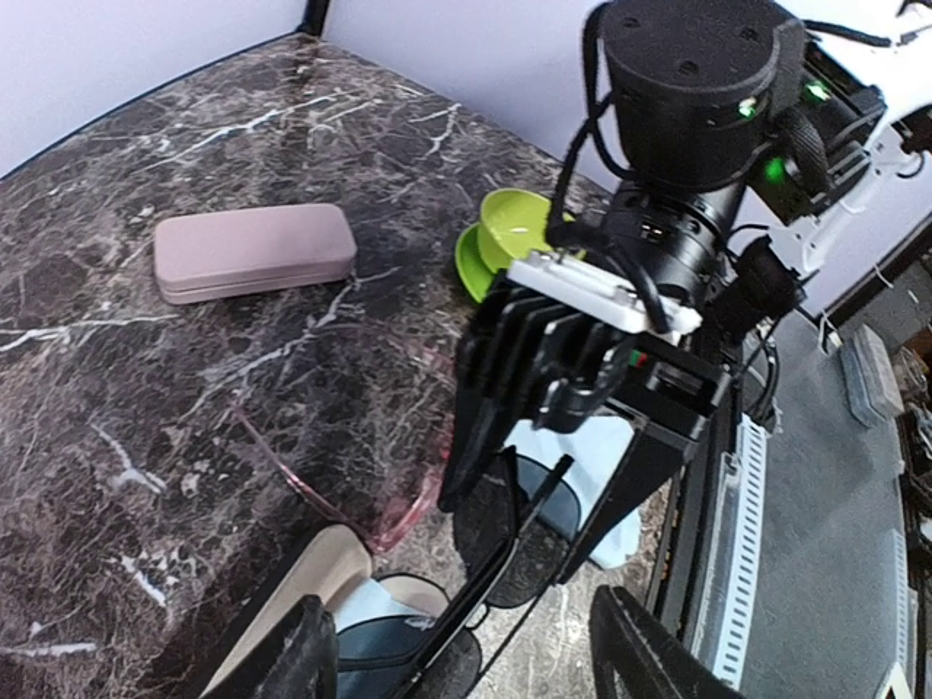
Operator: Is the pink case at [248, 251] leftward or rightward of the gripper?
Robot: The pink case at [248, 251]? left.
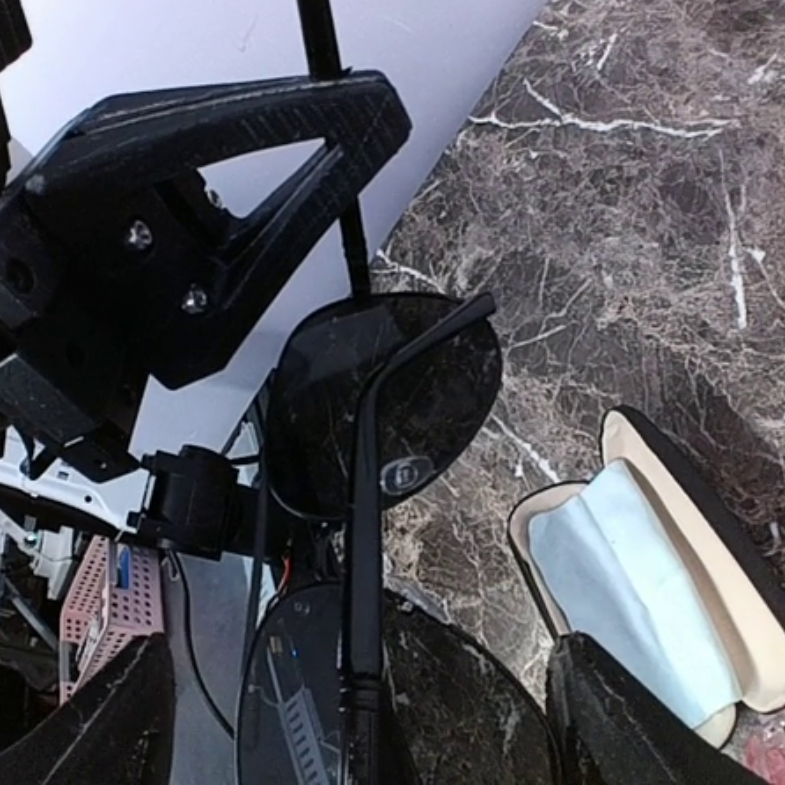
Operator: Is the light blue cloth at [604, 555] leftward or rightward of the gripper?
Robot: The light blue cloth at [604, 555]? right.
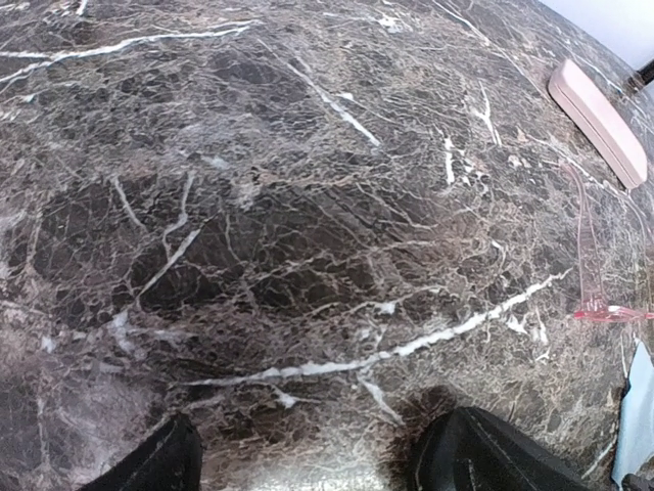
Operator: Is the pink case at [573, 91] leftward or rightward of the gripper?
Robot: The pink case at [573, 91]? right.
